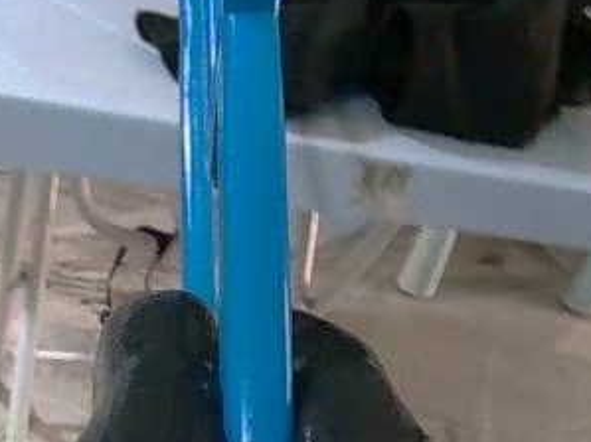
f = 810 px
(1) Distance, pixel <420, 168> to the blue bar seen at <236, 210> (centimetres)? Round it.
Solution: The distance is about 40 cm.
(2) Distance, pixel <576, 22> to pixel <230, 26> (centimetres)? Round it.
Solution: The distance is about 52 cm.
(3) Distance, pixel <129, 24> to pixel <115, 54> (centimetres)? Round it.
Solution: The distance is about 7 cm.
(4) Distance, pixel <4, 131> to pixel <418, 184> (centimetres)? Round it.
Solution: The distance is about 23 cm.
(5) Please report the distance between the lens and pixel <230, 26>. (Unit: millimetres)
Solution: It's roughly 91 mm from the lens.
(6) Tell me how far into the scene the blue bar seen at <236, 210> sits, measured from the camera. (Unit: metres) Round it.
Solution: I'd say 0.08 m.
